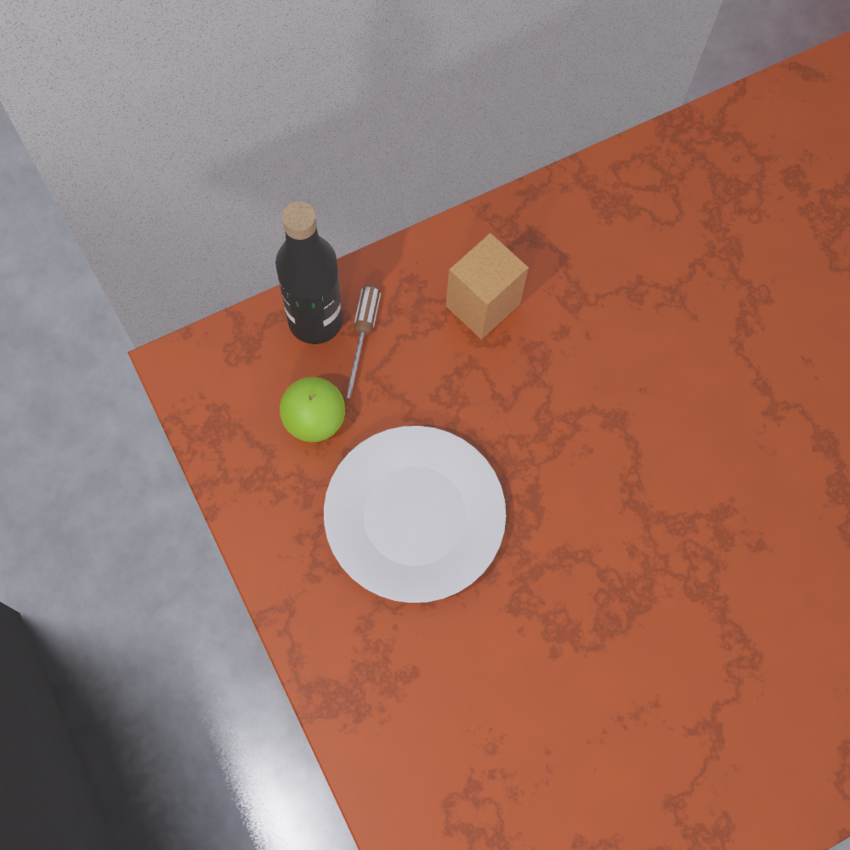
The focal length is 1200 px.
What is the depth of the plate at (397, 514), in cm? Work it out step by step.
Actual size ≈ 18.4 cm
Endpoints: (324, 514), (505, 514)
Size in the image = 505 - 324 = 181 px
Distance from the camera = focal length · actual size / size in the image = 1200 · 18.4 / 181 = 122.0 cm
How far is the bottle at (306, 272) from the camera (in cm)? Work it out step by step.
Actual size ≈ 5.9 cm
Endpoints: (278, 278), (337, 266)
Size in the image = √((337 - 278)² + (278 - 266)²) = 60 px
Distance from the camera = focal length · actual size / size in the image = 1200 · 5.9 / 60 = 118.0 cm
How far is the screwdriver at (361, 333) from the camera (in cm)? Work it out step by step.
Actual size ≈ 13.0 cm
Endpoints: (348, 399), (372, 285)
Size in the image = √((372 - 348)² + (399 - 285)²) = 116 px
Distance from the camera = focal length · actual size / size in the image = 1200 · 13.0 / 116 = 134.5 cm
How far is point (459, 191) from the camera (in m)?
2.140
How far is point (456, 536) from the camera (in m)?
1.230
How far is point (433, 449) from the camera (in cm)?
125.1
